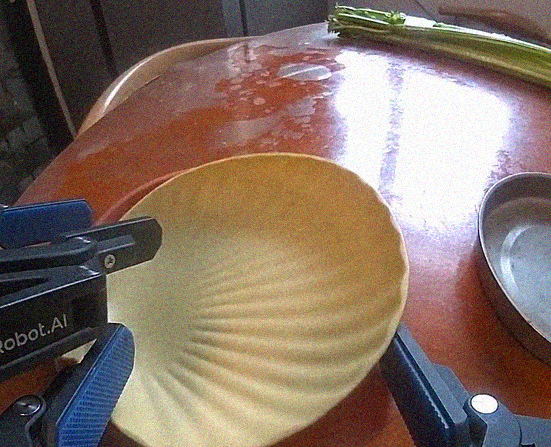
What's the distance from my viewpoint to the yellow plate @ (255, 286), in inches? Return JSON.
{"answer_in": 6.0}

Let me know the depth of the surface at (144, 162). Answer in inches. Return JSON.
{"answer_in": 10.7}

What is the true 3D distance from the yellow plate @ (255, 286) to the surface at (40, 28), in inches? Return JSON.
{"answer_in": 60.3}

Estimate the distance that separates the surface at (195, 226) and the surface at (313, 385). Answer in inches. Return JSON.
{"answer_in": 4.0}

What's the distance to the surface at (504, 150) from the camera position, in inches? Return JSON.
{"answer_in": 10.4}

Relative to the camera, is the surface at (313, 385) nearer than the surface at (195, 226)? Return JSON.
{"answer": true}

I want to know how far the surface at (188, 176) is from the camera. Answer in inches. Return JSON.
{"answer_in": 7.5}

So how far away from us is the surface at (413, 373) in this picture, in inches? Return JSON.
{"answer_in": 3.5}

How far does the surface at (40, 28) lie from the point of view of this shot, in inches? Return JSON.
{"answer_in": 43.2}

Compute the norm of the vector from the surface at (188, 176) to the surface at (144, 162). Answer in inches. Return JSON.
{"answer_in": 4.0}

